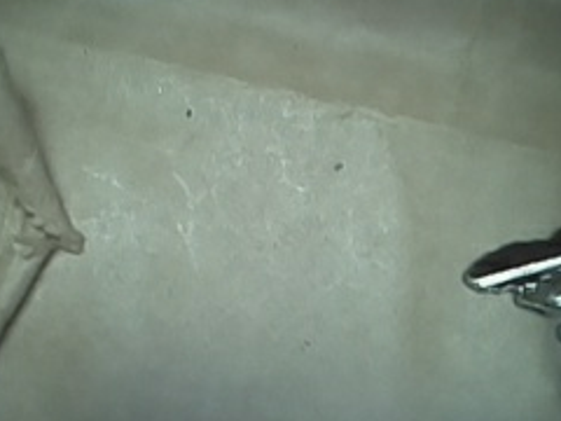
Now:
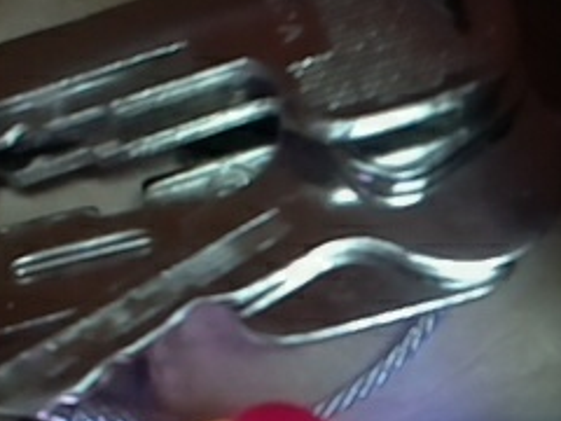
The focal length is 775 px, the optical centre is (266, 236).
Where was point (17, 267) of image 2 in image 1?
out of view
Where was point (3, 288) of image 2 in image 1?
out of view
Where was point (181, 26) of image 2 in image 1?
out of view
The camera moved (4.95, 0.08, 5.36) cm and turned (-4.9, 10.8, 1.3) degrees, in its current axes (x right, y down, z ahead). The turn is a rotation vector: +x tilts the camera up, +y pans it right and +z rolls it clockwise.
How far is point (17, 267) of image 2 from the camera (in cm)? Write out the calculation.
Match in image 1: out of view, so can't triangulate
Depth by eye ≈ 6.1 cm
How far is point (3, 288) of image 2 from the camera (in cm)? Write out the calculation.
Match in image 1: out of view, so can't triangulate
Depth by eye ≈ 6.0 cm
